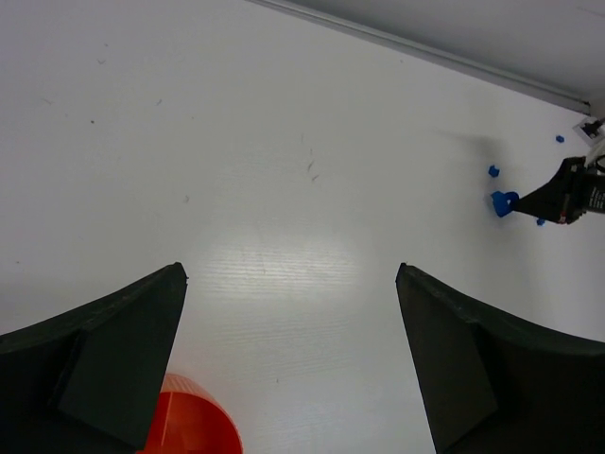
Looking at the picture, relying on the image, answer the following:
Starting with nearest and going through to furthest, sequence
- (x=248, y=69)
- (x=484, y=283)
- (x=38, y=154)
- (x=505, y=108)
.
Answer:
(x=38, y=154) → (x=248, y=69) → (x=484, y=283) → (x=505, y=108)

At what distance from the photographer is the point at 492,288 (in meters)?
0.629

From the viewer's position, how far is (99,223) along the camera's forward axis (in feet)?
1.236

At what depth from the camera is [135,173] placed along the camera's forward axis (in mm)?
398

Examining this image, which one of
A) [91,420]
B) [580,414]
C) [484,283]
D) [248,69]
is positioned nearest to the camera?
[580,414]

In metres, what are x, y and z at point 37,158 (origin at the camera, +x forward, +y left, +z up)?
(0.359, 0.263, 0.068)

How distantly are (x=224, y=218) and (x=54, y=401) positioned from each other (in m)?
0.369

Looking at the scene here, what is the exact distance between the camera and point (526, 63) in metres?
0.730

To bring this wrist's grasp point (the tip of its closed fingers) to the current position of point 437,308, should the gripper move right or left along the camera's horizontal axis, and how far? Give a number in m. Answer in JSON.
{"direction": "right", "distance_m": 0.044}

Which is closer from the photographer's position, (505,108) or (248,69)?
(248,69)

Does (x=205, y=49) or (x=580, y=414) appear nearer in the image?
(x=580, y=414)

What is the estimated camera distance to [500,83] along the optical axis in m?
0.722

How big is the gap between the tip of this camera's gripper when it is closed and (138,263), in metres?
0.294

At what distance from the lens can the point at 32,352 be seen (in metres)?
0.068

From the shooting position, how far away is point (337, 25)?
0.556 metres

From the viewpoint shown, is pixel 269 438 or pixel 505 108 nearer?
pixel 269 438

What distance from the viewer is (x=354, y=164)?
0.531 metres

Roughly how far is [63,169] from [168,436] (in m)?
0.279

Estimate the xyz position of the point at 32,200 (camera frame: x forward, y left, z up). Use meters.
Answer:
(0.353, 0.264, 0.026)

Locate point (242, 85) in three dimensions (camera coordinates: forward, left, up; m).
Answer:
(0.467, 0.080, 0.179)

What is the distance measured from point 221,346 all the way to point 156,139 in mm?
243

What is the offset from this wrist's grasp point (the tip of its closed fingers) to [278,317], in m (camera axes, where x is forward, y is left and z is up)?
(0.301, 0.027, -0.091)

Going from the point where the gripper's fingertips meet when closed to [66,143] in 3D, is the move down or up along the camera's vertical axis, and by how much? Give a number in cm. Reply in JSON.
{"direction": "up", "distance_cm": 10.4}

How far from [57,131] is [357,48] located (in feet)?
1.373

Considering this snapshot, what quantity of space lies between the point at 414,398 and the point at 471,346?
1.662ft

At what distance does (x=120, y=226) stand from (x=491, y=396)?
38.8 cm

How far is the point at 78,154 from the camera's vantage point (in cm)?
37.6
